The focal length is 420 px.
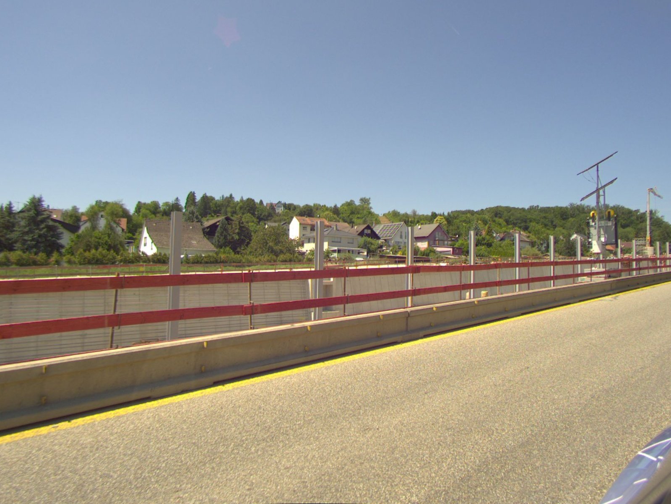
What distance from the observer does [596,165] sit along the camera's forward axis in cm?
2236

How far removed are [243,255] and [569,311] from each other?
7023cm

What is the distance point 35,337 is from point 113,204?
155 feet

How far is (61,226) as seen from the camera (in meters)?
74.7

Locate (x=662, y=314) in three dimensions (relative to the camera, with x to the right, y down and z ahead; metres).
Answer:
(7.63, 1.40, 10.13)

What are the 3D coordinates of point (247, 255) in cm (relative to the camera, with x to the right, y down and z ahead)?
(-1363, 45, 6318)

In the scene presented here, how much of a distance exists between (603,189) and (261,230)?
2326 inches

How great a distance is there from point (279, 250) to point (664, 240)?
174 ft

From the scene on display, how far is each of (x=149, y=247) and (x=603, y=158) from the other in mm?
61455

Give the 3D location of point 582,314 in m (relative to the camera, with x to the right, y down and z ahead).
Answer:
(5.79, 1.41, 10.10)

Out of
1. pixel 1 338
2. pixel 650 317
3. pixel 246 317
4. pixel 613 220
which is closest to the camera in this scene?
pixel 650 317

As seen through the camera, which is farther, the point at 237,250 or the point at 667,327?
the point at 237,250

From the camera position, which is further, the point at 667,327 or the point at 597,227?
the point at 597,227

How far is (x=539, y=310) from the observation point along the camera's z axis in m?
10.6

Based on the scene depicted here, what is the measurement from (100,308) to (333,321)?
2083 cm

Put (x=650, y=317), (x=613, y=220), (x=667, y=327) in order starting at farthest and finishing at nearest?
(x=613, y=220) → (x=650, y=317) → (x=667, y=327)

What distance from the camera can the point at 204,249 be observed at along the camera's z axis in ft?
215

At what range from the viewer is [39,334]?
25.7m

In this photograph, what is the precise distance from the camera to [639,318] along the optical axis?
9.63 meters

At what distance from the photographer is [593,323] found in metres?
8.88

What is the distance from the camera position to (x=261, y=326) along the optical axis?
3654 centimetres

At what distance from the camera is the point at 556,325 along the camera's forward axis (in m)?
8.54

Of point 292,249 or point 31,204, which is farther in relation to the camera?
point 292,249
